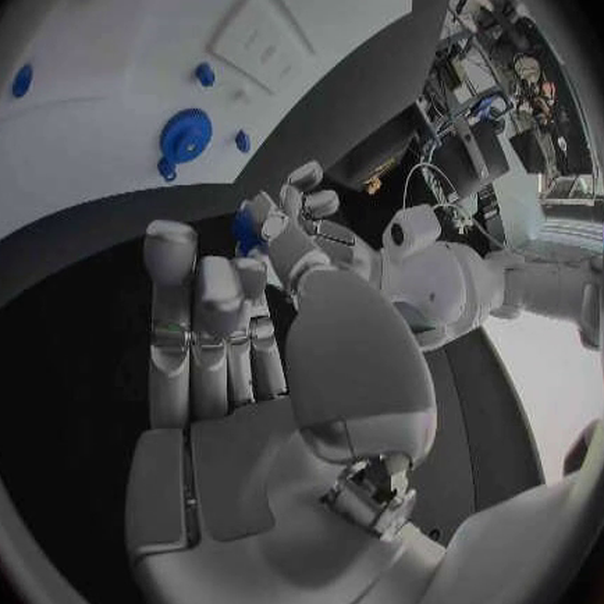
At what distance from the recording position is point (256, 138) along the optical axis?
0.24 m

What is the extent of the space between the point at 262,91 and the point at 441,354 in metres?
2.43

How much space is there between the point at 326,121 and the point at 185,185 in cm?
29.2

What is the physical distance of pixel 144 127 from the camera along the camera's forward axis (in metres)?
0.10

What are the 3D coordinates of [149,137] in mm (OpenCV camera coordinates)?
(-147, -129, 115)

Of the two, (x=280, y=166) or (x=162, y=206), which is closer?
(x=162, y=206)

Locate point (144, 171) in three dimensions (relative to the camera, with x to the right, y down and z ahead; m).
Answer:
(-0.178, -0.118, 0.144)

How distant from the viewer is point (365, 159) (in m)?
1.14

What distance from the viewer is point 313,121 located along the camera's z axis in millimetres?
296

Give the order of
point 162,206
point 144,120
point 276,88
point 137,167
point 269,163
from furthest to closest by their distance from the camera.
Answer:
point 269,163 > point 162,206 > point 276,88 > point 137,167 > point 144,120

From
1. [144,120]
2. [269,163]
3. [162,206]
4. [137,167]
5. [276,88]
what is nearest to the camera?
[144,120]

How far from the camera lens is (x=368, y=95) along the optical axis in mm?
287

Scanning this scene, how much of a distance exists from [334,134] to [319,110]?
0.14 m

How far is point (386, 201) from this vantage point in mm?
2376

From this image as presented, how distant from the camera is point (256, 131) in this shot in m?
0.23

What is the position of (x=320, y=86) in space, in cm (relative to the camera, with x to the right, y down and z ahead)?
(3.5, -26.1, 21.2)

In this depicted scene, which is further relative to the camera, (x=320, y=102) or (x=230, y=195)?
(x=230, y=195)

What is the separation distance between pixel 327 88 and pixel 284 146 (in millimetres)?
130

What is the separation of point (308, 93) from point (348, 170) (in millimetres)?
1152

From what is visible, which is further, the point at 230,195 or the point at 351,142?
the point at 351,142

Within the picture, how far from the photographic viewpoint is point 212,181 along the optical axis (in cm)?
26.3

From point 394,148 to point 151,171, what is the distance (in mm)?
1432

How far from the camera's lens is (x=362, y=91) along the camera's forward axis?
26.6 cm
